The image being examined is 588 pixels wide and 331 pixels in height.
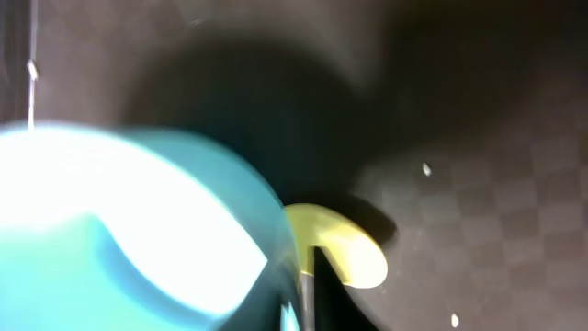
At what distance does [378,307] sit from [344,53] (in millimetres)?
113

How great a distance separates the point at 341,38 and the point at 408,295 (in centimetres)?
11.2

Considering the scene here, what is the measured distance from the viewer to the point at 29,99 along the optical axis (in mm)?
137

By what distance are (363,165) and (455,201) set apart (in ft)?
0.12

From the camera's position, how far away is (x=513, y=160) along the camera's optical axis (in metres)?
0.10

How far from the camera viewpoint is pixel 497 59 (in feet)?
0.30

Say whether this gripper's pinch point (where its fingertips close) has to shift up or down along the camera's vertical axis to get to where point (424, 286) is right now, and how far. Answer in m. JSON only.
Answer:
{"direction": "down", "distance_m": 0.018}

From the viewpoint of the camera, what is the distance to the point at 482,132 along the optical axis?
10.1cm

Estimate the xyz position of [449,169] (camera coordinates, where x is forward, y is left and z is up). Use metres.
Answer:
(0.108, -0.058, -0.002)

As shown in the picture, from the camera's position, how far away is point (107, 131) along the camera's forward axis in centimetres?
13.3

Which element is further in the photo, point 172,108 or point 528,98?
point 172,108

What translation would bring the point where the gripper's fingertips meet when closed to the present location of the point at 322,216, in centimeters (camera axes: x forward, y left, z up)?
(2.6, -1.3, 1.4)

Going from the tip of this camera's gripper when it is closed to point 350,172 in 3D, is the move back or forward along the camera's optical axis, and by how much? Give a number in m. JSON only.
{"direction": "forward", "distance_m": 0.022}

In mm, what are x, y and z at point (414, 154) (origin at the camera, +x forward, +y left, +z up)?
(109, -45, 4)

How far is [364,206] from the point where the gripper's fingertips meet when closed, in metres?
0.04

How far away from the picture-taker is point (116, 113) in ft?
0.42

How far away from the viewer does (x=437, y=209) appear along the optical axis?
0.376 ft

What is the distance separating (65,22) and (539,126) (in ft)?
0.59

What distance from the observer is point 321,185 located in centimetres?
12.1

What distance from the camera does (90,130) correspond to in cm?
13.5

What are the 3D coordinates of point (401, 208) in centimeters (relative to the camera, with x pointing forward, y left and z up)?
(11.8, -4.3, -1.7)

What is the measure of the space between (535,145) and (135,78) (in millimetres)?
150

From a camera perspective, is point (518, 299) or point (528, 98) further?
point (518, 299)

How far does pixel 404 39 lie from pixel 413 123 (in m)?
0.03
